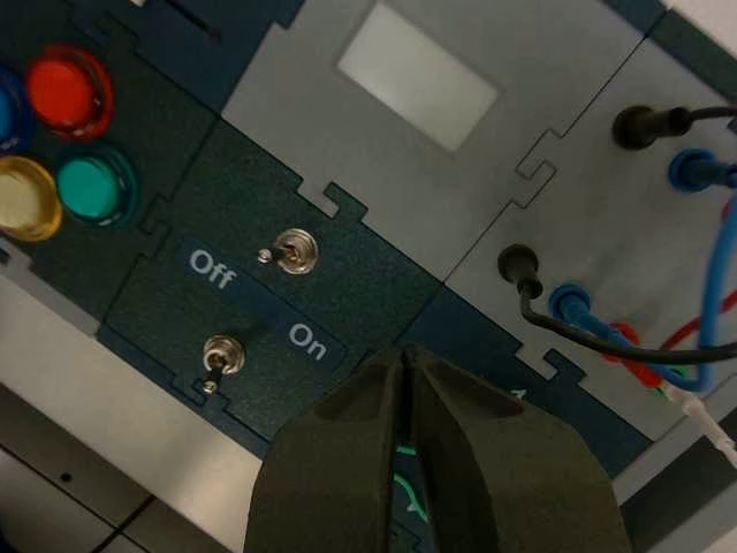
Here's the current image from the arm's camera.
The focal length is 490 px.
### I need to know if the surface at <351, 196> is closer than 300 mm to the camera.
Yes.

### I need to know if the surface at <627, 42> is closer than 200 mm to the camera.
Yes.

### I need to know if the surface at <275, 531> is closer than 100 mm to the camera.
Yes.

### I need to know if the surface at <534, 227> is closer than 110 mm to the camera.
No.

